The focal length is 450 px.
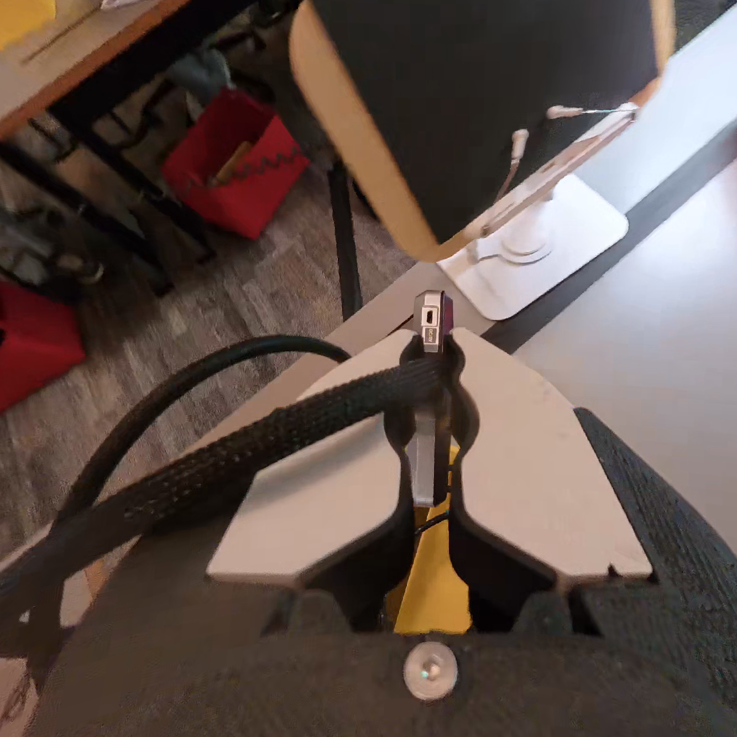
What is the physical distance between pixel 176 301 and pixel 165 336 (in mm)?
153

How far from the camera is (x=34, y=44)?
129.9cm

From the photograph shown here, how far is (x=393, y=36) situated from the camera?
0.335 metres

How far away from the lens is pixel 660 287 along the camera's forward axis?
0.493 metres

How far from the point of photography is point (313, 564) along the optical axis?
0.067 metres

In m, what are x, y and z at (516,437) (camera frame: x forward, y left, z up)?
(0.084, -0.030, -0.014)

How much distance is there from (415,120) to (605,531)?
1.259 ft

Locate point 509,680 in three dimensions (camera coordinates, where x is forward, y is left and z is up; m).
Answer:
(0.047, -0.016, -0.034)

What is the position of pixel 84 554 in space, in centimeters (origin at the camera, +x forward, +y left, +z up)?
(7.8, 4.3, -2.9)

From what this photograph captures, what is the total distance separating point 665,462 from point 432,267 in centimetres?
38.4

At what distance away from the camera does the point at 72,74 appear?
47.14 inches

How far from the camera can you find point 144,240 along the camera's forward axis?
2023mm

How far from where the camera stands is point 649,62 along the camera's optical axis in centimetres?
40.0

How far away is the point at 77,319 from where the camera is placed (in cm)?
202.7

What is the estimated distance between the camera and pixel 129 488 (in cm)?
7.7
